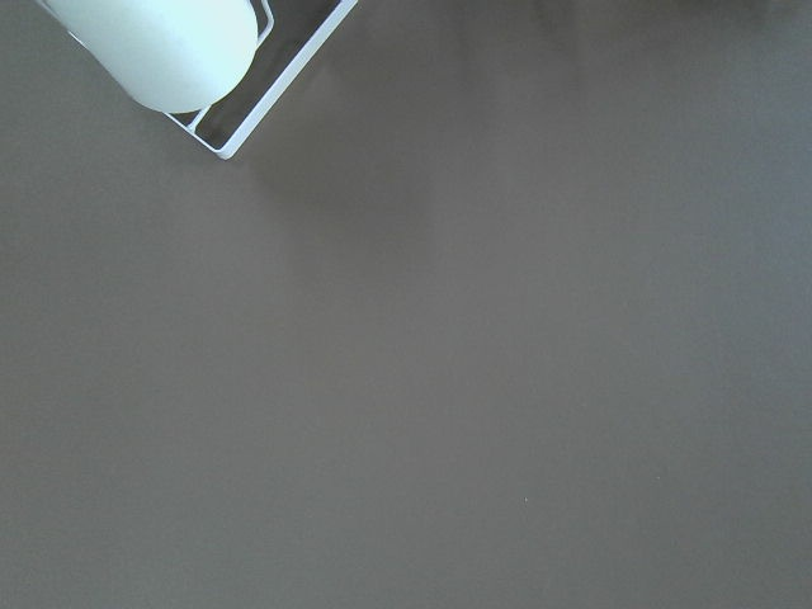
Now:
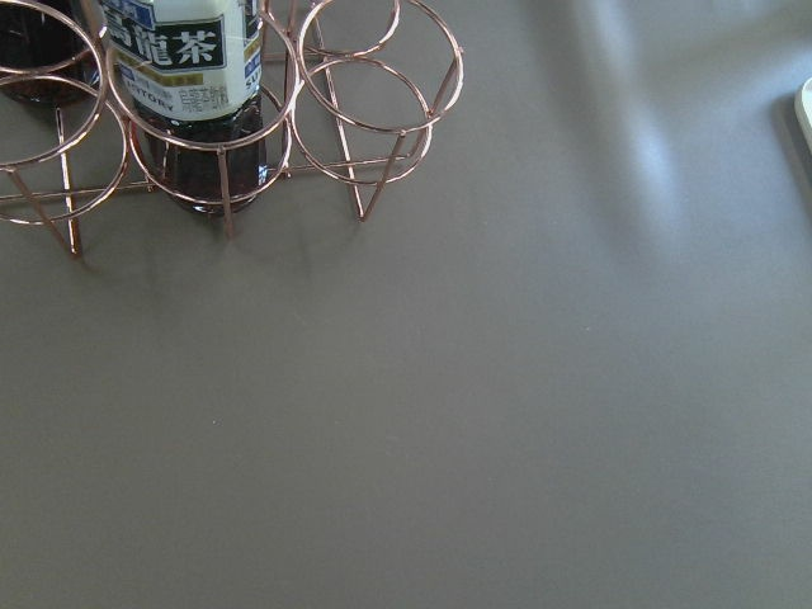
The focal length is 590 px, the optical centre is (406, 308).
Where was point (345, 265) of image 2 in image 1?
out of view
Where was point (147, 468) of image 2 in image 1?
[746, 184]
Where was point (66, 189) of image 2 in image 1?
out of view
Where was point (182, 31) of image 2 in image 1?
out of view
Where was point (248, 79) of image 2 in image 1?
out of view
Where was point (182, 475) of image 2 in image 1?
[778, 194]
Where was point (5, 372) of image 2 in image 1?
[621, 84]
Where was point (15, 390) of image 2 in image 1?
[630, 101]
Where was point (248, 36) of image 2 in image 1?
out of view
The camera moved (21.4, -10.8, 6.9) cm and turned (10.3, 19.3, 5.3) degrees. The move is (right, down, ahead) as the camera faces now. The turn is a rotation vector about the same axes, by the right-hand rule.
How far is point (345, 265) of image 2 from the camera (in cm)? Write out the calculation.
In image 1: out of view, so can't triangulate
Depth by eye ≈ 39.3 cm
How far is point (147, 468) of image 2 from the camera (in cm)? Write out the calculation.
In image 1: (746, 184)
Lens distortion: small
Without the rotation = (746, 184) rotated by (-10.3, -19.3, -5.3) degrees = (506, 282)
Shift in x = 506 − 147 = 359 px
Pixels from centre = 506 − 406 = 100 px
Depth = (focal length × move right − pixels from centre × move ahead) ÷ shift = (590 × 21.4 − 100 × 6.9) ÷ 359 = (12626 − 690) ÷ 359 = 11936 ÷ 359 = 33.2 cm
